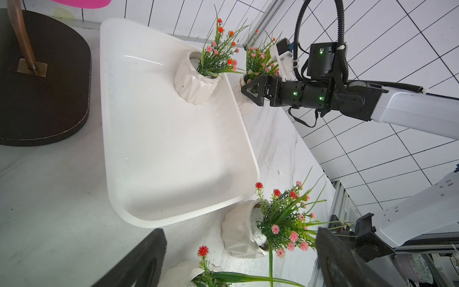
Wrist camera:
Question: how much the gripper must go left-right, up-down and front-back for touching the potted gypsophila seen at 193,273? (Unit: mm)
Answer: 50 millimeters to the left, 124 millimeters down and 42 millimeters forward in the hand's frame.

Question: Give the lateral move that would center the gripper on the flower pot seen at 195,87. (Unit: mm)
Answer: About 91 millimeters to the left, I think.

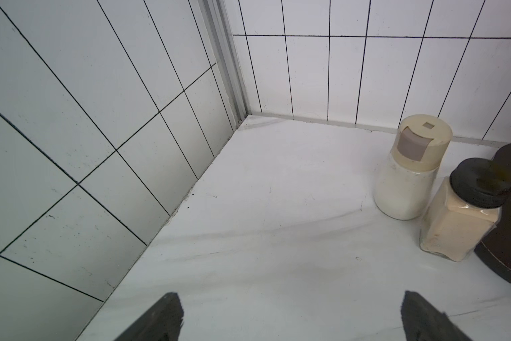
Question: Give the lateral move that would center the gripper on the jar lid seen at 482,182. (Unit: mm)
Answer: About 159 millimeters to the right, I think.

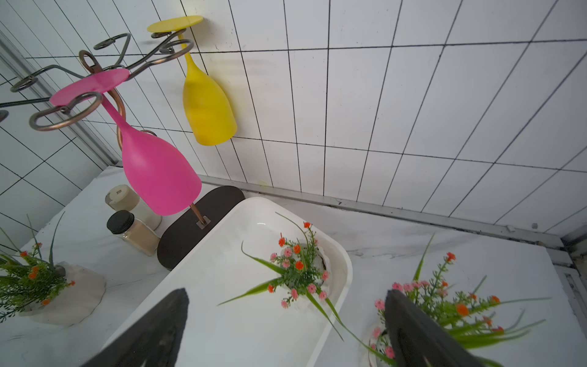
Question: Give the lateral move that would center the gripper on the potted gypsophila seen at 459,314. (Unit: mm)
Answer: About 180 millimeters to the right, I think.

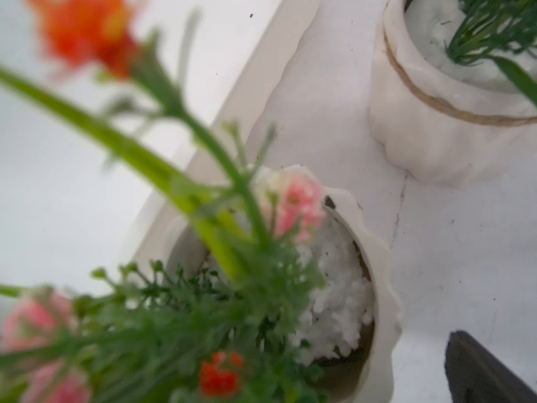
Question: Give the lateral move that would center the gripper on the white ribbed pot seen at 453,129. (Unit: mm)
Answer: About 59 millimeters to the right, I think.

